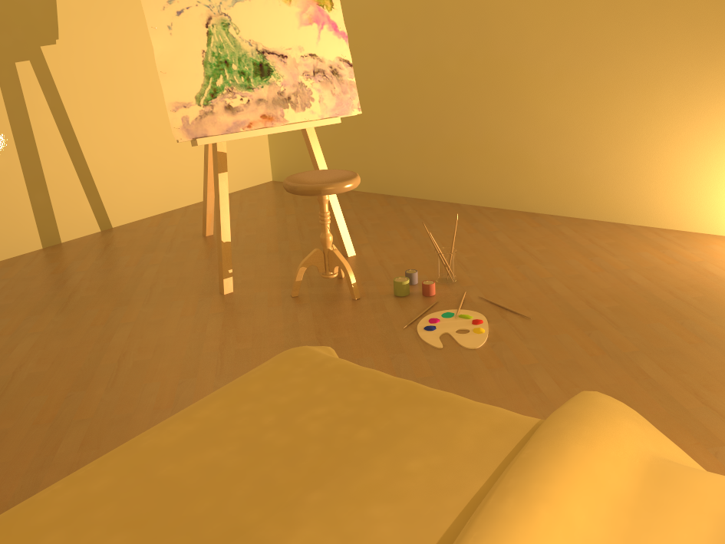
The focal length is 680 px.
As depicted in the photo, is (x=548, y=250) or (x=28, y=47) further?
(x=28, y=47)

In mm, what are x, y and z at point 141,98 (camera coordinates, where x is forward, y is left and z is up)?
(4552, 1473, 1156)

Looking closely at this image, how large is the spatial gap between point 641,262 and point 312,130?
179 cm

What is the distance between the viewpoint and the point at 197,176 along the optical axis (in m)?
5.03

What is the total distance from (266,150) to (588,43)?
107 inches

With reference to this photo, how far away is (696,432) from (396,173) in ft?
10.4

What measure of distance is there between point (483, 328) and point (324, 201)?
921 millimetres

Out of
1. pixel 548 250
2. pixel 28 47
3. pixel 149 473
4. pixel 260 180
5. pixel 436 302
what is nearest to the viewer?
pixel 149 473

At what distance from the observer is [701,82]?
11.5 ft

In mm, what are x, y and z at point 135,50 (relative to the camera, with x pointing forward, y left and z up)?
(4456, 1482, 1448)

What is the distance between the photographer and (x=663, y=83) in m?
3.61

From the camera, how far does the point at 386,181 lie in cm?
494

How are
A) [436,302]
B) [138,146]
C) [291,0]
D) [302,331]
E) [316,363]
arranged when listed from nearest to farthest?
[316,363], [302,331], [436,302], [291,0], [138,146]

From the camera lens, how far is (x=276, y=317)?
299 cm

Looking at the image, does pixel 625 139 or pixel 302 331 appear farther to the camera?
pixel 625 139

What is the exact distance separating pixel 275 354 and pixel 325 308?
0.47 metres

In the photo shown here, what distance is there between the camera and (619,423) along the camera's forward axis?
1.26 m

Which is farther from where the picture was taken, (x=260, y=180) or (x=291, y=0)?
(x=260, y=180)

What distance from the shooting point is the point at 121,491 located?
4.04 feet

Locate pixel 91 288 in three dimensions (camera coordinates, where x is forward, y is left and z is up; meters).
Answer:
(3.46, 1.37, -0.09)

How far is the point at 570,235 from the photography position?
12.5 feet

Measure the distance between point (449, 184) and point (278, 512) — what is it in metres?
3.68

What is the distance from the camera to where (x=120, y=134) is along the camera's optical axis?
4.48m
